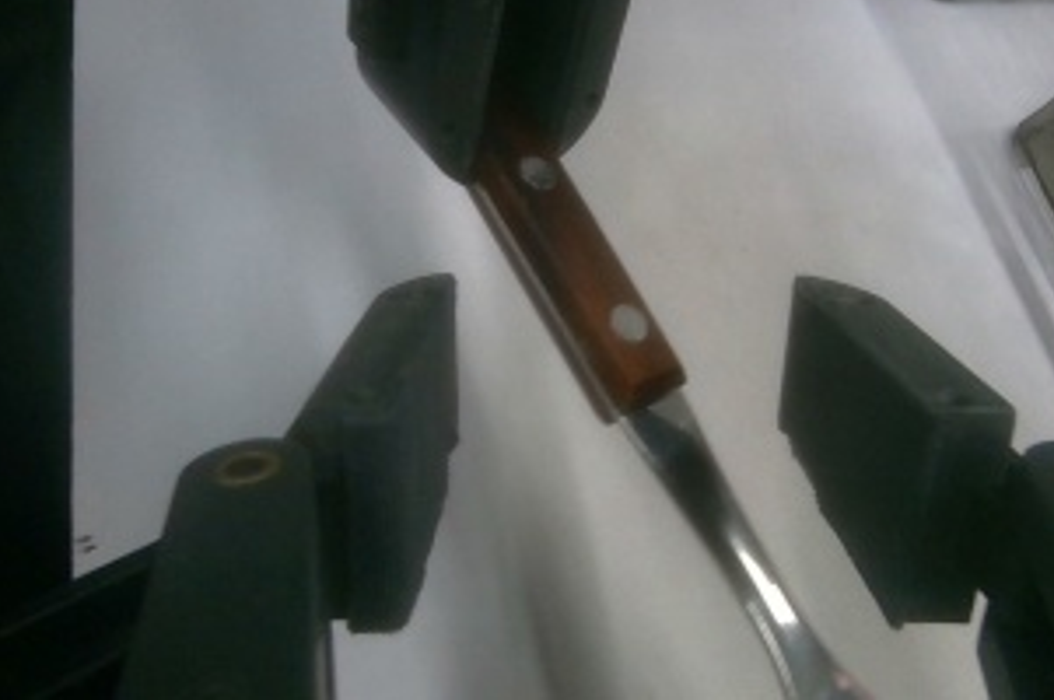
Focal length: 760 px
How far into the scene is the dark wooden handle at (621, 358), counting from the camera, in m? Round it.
0.10m from the camera.
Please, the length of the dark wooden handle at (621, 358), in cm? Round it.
5cm end to end.
